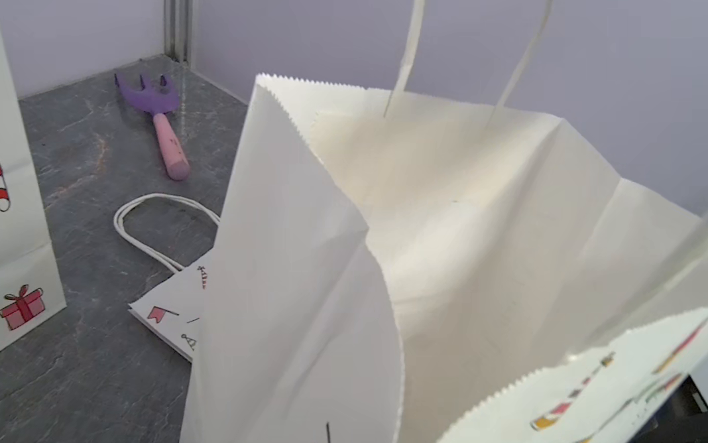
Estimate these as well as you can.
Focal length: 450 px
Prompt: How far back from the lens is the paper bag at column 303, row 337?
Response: 0.123 meters.

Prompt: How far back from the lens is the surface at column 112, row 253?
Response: 0.445 meters.

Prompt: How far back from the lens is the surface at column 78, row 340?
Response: 0.370 meters.

